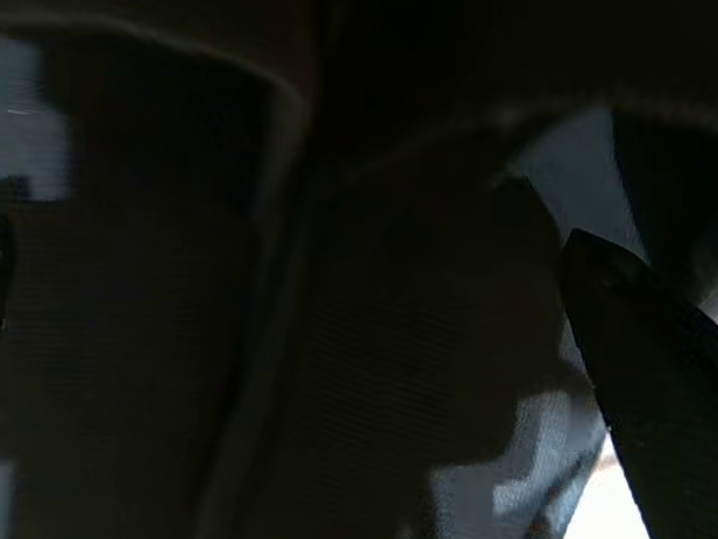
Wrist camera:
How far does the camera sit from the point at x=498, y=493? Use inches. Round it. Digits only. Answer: 6
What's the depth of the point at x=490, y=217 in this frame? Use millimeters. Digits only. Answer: 140
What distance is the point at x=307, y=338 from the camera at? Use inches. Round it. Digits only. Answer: 5
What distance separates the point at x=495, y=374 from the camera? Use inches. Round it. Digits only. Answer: 6
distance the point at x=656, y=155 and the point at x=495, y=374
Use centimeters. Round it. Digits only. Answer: 5
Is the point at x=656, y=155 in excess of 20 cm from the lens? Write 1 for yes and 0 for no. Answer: 0
